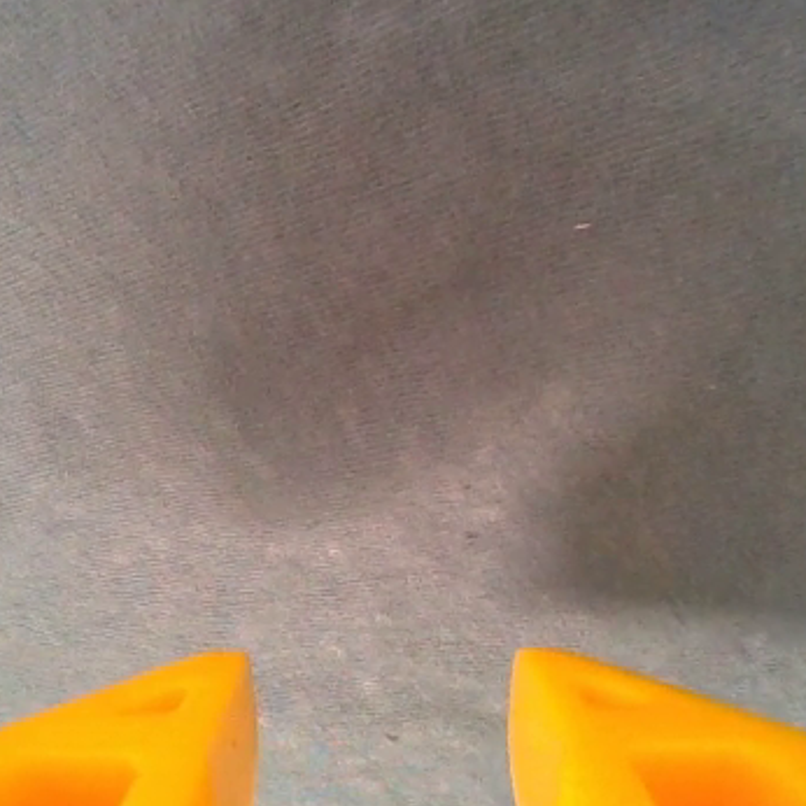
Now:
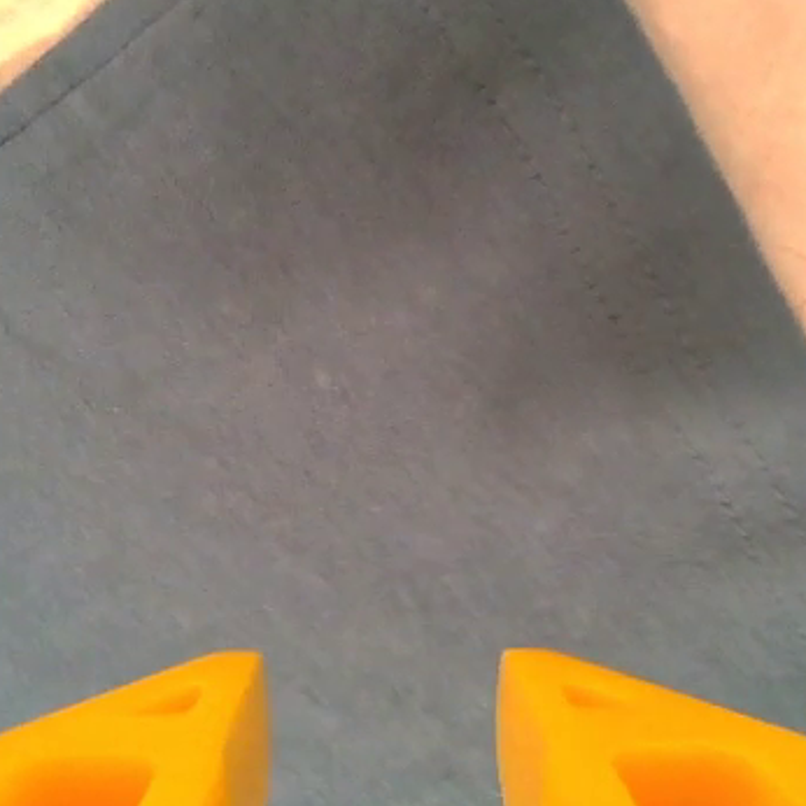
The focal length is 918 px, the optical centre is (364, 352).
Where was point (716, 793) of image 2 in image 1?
on the gripper
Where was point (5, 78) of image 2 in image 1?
out of view
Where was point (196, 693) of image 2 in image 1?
on the gripper
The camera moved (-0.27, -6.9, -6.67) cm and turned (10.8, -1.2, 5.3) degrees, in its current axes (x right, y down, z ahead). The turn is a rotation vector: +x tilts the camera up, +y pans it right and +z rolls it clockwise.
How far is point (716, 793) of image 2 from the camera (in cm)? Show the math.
In image 1: it moves with the camera, so can't triangulate
Depth ≈ 7.1 cm
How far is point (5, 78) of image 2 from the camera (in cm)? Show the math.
In image 1: out of view, so can't triangulate
Depth ≈ 12.6 cm
